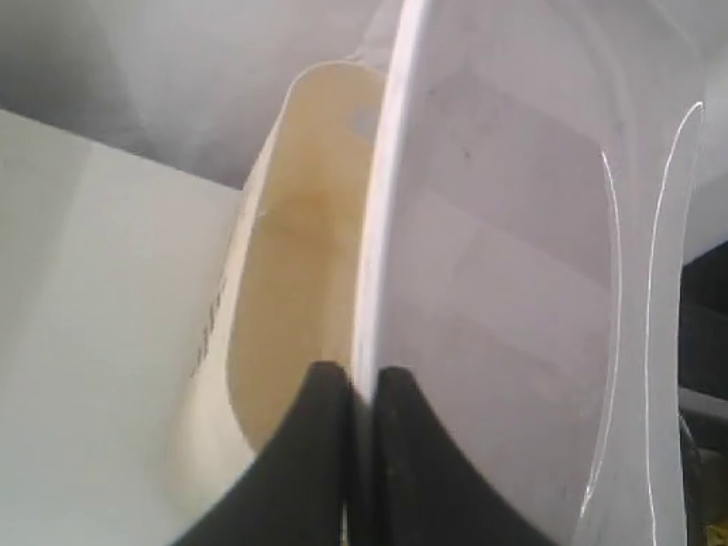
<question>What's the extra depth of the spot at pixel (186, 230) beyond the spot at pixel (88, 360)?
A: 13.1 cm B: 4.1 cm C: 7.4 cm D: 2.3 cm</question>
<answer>C</answer>
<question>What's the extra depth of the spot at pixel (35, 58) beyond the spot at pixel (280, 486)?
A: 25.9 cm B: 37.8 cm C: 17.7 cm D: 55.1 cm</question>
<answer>B</answer>
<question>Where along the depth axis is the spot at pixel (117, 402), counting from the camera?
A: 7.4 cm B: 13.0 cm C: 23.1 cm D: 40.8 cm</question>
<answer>D</answer>
